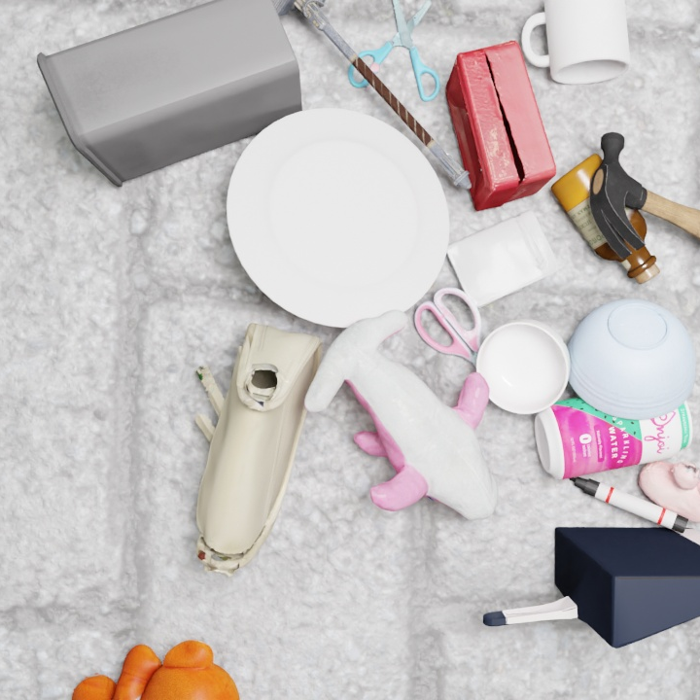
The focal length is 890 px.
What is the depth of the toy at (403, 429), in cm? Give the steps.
Edges: (396, 311), (396, 510)
Physical span ≈ 21.7 cm
Apparent span = 510 - 311 = 199 px
Depth = focal length × physical span / apparent span = 890 × 21.7 / 199 = 97.1 cm
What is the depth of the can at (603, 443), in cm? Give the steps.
Edges: (535, 445), (692, 417)
Physical span ≈ 18.3 cm
Apparent span = √((692 - 535)² + (445 - 417)²) = 159 px
Depth = focal length × physical span / apparent span = 890 × 18.3 / 159 = 102.4 cm
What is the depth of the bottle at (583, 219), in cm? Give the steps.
Edges: (571, 168), (650, 280)
Physical span ≈ 15.9 cm
Apparent span = √((650 - 571)² + (280 - 168)²) = 137 px
Depth = focal length × physical span / apparent span = 890 × 15.9 / 137 = 103.3 cm
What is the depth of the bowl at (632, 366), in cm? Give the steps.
Edges: (569, 358), (695, 358)
Physical span ≈ 14.1 cm
Apparent span = 695 - 569 = 126 px
Depth = focal length × physical span / apparent span = 890 × 14.1 / 126 = 99.6 cm
